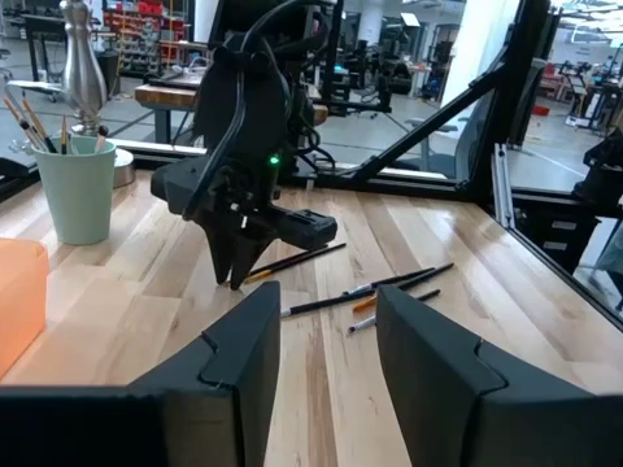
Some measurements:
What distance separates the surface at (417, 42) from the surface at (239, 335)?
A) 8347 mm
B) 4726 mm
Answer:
B
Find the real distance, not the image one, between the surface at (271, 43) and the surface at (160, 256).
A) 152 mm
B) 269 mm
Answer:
B
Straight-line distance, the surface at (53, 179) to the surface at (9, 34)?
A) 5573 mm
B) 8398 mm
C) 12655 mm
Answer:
A
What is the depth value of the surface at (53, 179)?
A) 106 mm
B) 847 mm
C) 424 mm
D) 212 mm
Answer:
C
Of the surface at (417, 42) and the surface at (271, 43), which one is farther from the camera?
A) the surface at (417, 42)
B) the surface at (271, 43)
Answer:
A
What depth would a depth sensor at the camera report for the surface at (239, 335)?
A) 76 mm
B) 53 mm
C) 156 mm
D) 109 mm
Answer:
A
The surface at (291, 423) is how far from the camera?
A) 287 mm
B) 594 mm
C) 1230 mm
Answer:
A
